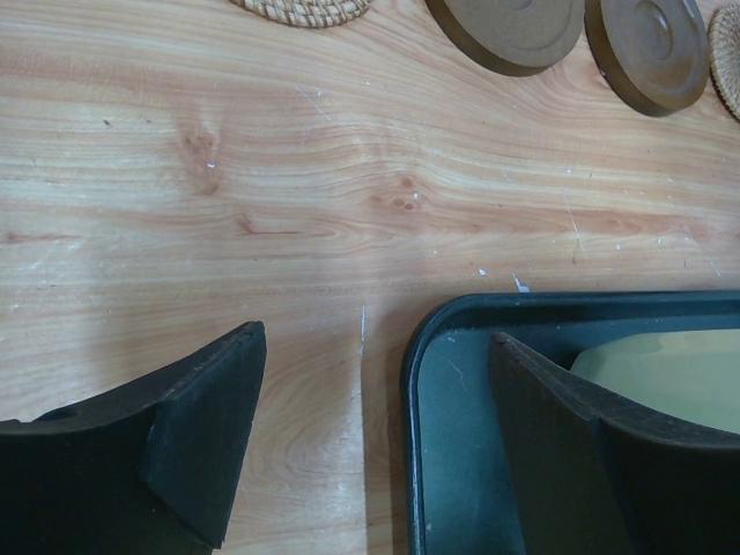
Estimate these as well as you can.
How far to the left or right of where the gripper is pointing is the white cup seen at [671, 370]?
0.118 meters to the right.

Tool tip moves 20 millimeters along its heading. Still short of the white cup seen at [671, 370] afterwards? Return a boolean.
False

